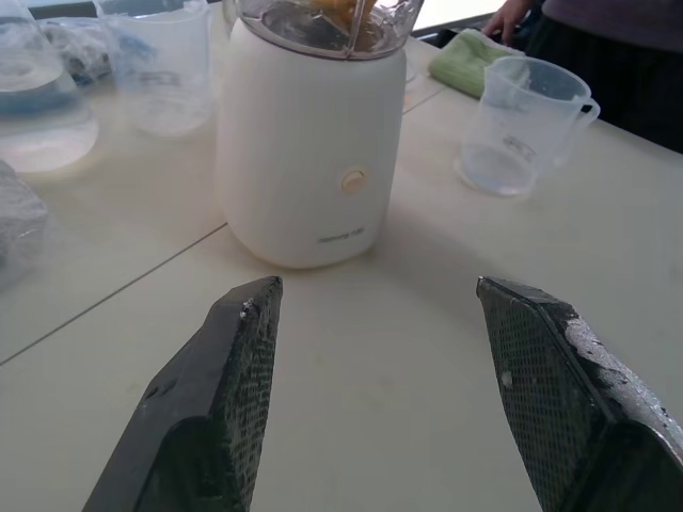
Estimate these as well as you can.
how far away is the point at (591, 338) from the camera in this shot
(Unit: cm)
6.8 centimetres.

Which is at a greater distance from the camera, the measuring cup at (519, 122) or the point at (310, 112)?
The measuring cup at (519, 122).

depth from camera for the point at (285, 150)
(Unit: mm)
253 millimetres.

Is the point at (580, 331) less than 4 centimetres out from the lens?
No.

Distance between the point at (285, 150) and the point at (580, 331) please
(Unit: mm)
211 millimetres.

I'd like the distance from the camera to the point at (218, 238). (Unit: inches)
13.0 inches.

